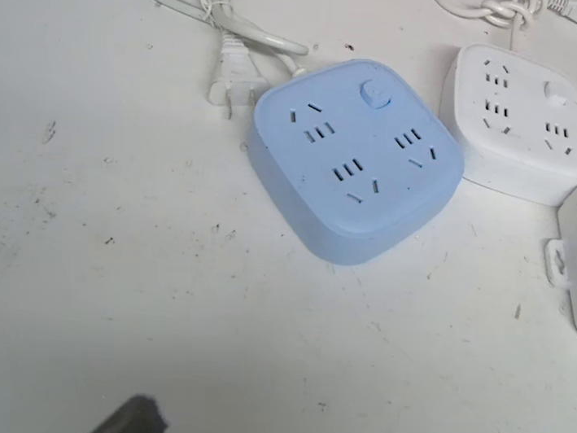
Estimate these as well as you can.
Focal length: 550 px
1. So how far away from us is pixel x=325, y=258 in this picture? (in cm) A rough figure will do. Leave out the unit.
28
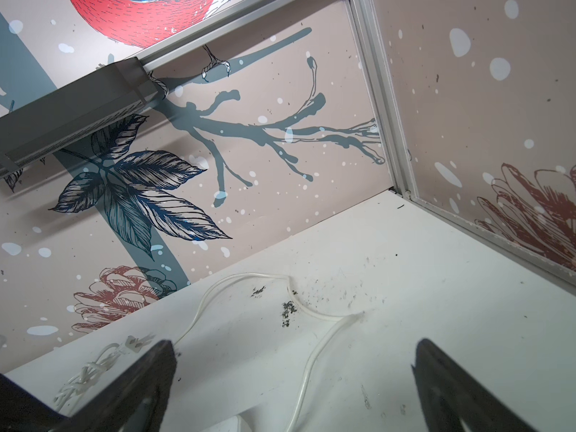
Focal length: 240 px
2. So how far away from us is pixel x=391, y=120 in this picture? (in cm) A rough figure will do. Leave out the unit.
51
